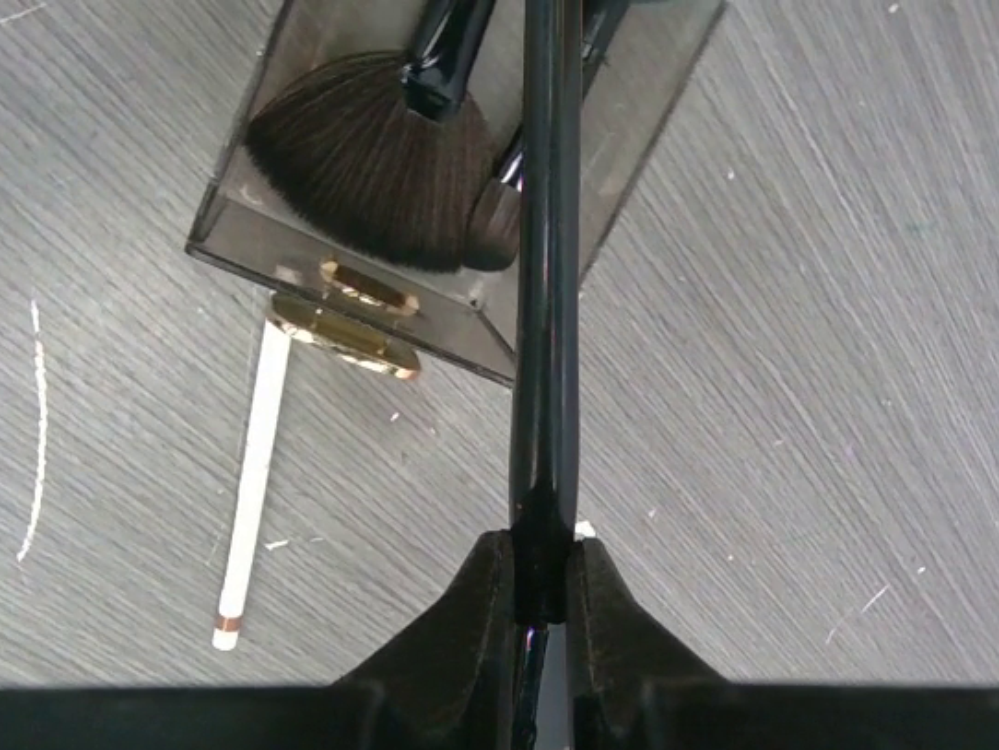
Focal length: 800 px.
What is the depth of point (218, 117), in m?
0.203
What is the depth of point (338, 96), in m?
0.186
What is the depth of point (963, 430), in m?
0.332
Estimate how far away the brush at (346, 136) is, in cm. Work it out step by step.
Physical size ≈ 6.3 cm
Endpoints: (246, 136), (489, 136)
Size in the image = 489 - 246 = 243 px
Distance = focal length * physical size / size in the image = 800 * 6.3 / 243 = 20.7 cm
